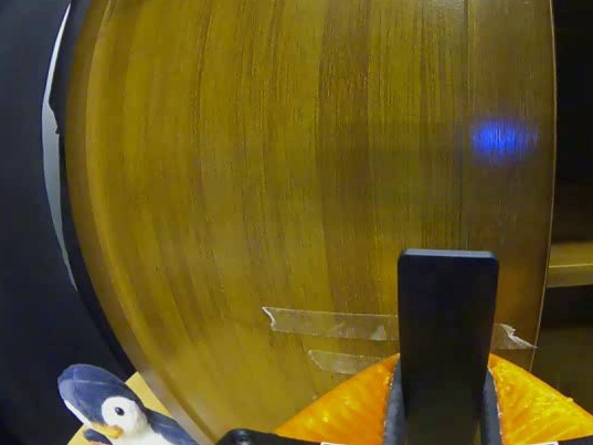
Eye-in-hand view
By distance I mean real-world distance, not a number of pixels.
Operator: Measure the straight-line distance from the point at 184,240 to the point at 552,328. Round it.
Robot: ~0.54 metres.
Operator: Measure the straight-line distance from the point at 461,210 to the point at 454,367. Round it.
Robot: ~0.07 metres.
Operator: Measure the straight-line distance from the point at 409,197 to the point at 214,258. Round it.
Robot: ~0.10 metres.
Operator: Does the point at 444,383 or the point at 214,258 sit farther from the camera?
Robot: The point at 214,258.
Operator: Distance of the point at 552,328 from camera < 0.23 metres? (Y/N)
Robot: N.
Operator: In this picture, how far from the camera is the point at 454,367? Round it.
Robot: ~0.10 metres.
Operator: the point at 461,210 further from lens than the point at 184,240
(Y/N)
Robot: N.
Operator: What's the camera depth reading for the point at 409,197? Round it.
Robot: ~0.13 metres.
